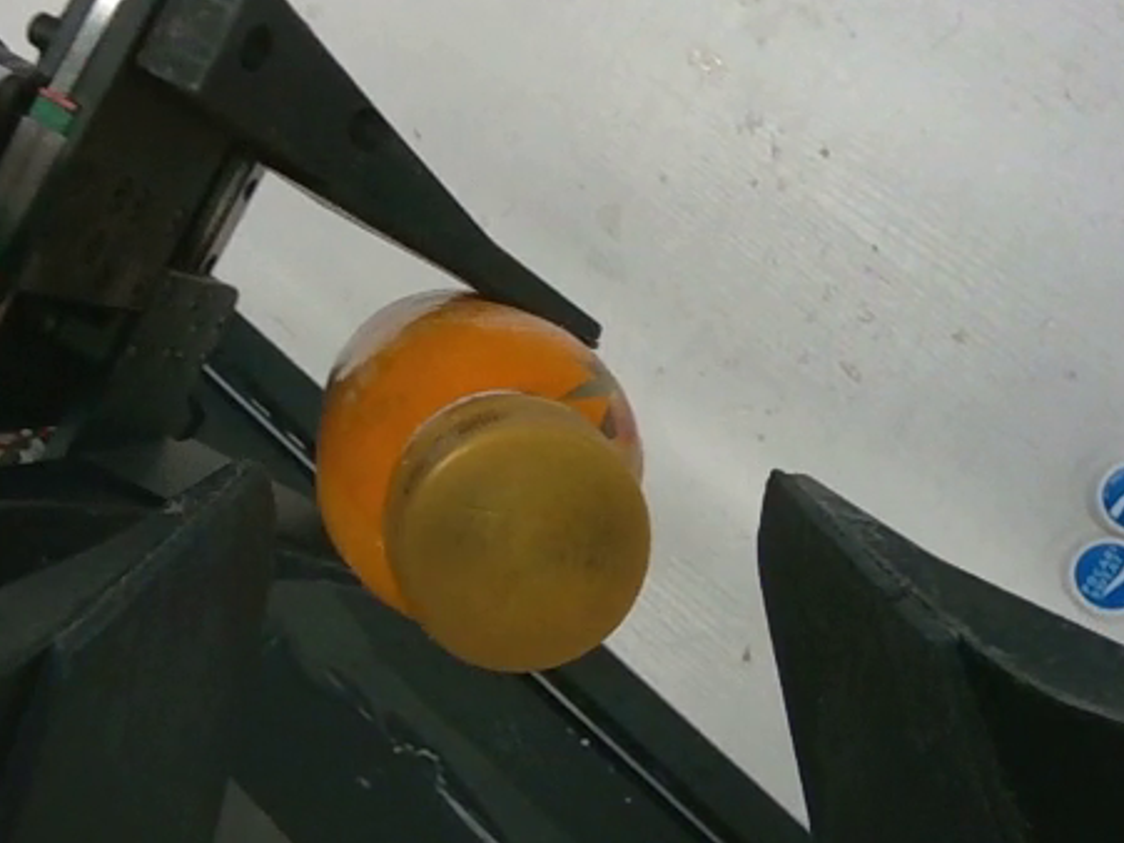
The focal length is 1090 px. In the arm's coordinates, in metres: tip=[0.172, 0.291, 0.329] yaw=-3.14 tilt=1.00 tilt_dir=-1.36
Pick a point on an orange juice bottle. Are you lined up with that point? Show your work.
Orange juice bottle: pixel (484, 515)
Spot straight below the gripper: (528, 476)
Error right in the picture ~ -0.006 m
Error up in the picture ~ -0.005 m
Picture right, in the arm's axes = (cos(yaw), sin(yaw)) = (cos(-3.14), sin(-3.14)) = (-1.000, -0.002)
Picture up, in the arm's axes = (-sin(yaw), cos(yaw)) = (0.002, -1.000)
Move = error right * picture right + error up * picture up = -0.006 * (-1.000, -0.002) + (-0.005) * (0.002, -1.000) = (0.006, 0.005) m
New position = tip + move = (0.172, 0.291) + (0.006, 0.005) = (0.178, 0.296) m
Distance to move = sqrt(0.006**2 + 0.005**2) = 0.008 m
Lined up (within 0.02 m)? 0.008 < 0.02, so yes
